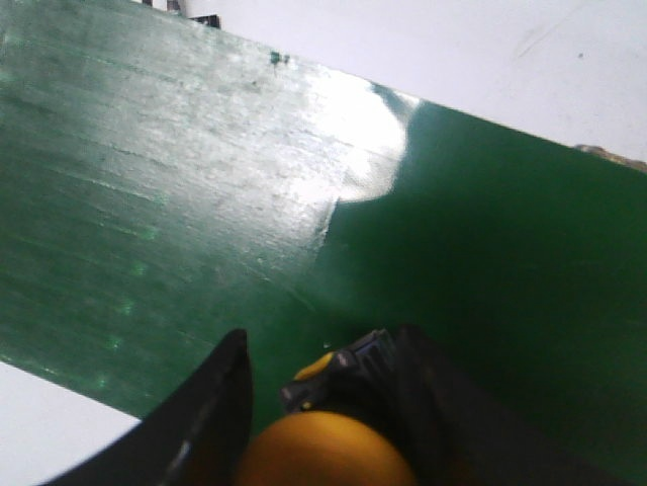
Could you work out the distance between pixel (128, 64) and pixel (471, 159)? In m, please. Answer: 0.129 m
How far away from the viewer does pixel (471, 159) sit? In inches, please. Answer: 6.9 in
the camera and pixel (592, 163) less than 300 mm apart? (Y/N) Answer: Y
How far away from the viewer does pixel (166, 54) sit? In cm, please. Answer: 18.4 cm
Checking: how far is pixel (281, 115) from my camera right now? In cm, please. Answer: 18.1 cm
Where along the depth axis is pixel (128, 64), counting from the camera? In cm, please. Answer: 18.5 cm
